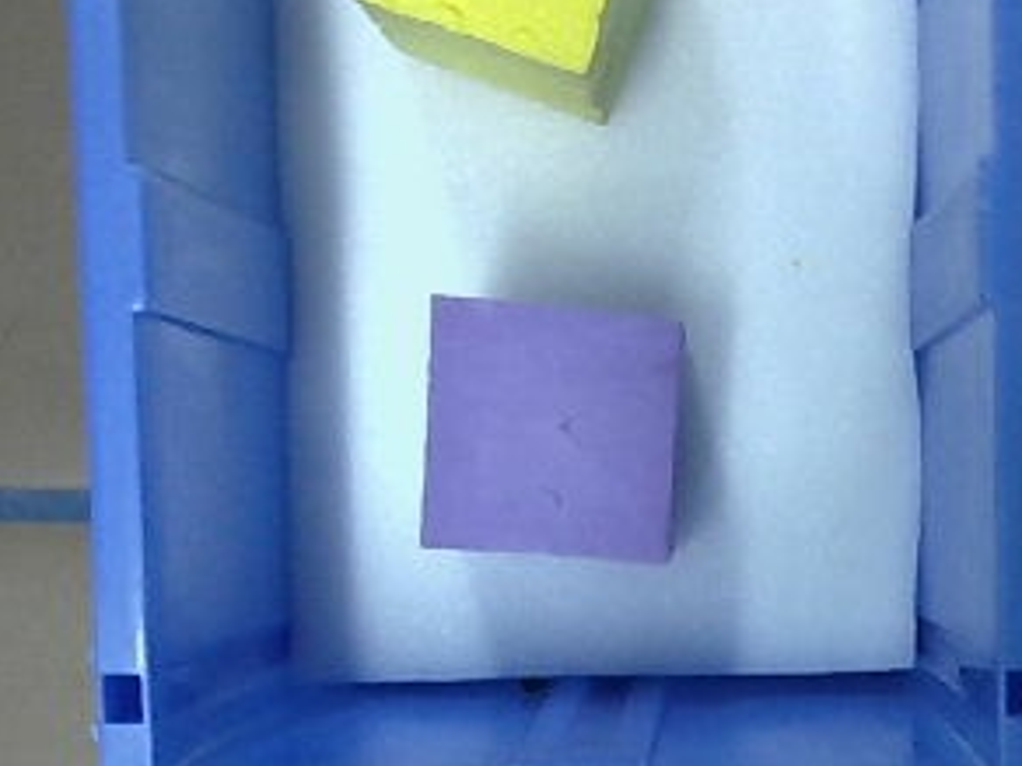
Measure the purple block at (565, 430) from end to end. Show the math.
Physical size ≈ 5.7 cm
Opposite edges: (429, 423), (673, 436)
Size in the image = √((673 − 429)² + (436 − 423)²) = 244 px
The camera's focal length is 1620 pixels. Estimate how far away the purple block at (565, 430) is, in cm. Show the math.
Distance = focal length × physical size ÷ size in the image = 1620 × 5.7 ÷ 244 = 37.8 cm
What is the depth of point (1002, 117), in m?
0.327
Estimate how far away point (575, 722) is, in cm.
40.0
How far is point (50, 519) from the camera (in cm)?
47.9
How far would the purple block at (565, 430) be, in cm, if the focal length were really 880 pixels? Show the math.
Distance = focal length × physical size ÷ size in the image = 880 × 5.7 ÷ 244 = 20.6 cm
